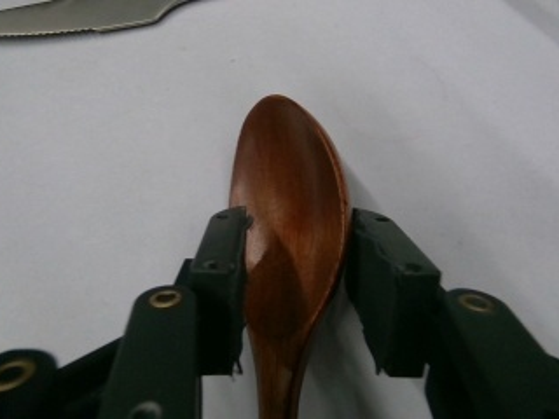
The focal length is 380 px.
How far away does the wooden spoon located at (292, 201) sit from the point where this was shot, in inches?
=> 4 in
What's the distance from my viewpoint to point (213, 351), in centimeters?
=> 7 cm
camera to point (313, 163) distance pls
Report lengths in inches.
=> 4 in
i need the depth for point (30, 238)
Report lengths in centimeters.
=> 12 cm
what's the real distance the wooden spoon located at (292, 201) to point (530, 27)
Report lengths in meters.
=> 0.12 m
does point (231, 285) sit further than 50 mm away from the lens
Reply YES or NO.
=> YES
